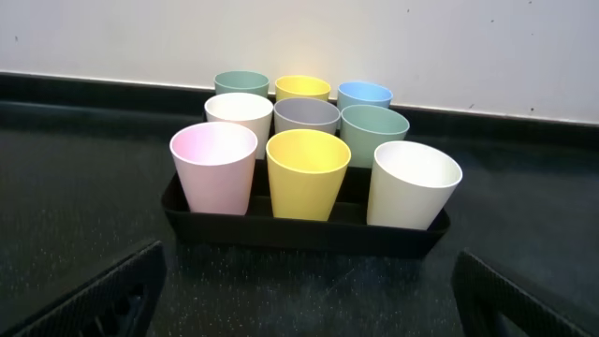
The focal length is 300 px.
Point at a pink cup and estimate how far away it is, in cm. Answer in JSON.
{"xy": [212, 146], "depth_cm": 29.6}
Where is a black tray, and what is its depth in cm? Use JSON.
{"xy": [342, 234], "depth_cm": 26.4}
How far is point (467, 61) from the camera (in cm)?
44.8
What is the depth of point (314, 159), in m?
0.304
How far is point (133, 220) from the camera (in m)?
0.301
